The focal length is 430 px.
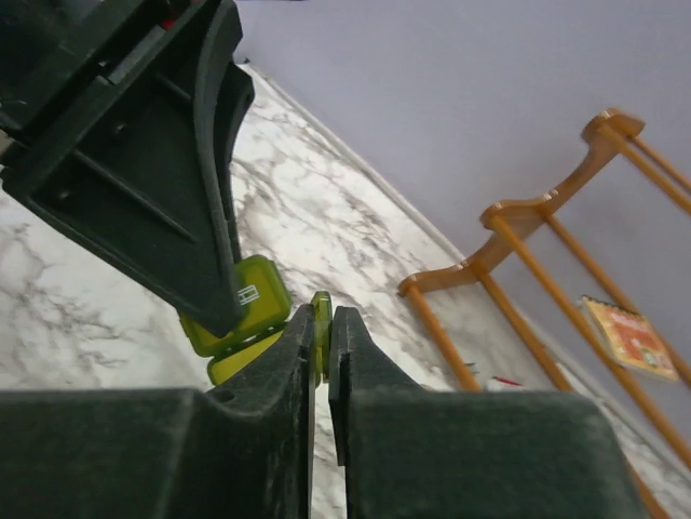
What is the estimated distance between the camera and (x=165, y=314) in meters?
0.405

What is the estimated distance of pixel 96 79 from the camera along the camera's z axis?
13.8 cm

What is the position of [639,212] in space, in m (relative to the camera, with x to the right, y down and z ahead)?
(0.382, -0.064, 0.549)

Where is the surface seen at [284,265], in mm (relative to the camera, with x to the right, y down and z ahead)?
(-76, 5, 513)

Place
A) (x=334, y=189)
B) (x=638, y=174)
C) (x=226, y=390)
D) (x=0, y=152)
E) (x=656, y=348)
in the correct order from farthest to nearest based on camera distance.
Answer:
1. (x=334, y=189)
2. (x=638, y=174)
3. (x=656, y=348)
4. (x=0, y=152)
5. (x=226, y=390)

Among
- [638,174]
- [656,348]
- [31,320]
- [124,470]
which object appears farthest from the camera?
[638,174]

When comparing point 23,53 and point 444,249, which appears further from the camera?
point 444,249

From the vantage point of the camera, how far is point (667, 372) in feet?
1.408

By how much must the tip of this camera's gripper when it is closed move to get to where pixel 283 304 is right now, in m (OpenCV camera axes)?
(-0.018, -0.002, 0.017)

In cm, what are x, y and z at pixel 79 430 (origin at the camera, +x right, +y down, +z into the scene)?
(-2.1, 1.3, 3.3)

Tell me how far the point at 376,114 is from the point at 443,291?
32.5 cm

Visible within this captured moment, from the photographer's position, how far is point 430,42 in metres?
0.627

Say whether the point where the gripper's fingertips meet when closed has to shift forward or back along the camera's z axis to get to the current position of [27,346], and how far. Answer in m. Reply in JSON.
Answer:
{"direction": "forward", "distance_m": 0.184}

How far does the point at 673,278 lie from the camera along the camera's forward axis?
55.1 cm

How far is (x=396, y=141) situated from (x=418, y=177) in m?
0.072

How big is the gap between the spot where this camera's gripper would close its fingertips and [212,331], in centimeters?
4.3

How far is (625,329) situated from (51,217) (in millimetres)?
498

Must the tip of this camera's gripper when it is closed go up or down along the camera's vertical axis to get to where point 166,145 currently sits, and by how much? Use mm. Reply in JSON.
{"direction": "up", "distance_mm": 60}

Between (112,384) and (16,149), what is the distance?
10.47 inches

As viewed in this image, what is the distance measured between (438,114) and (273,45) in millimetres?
361

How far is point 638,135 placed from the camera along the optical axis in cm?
51.4

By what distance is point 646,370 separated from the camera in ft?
1.344

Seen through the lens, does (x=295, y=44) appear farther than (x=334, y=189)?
Yes

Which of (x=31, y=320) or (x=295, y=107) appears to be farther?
(x=295, y=107)

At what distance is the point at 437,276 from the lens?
0.575m

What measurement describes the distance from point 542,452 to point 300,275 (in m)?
0.489

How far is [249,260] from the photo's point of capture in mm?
167
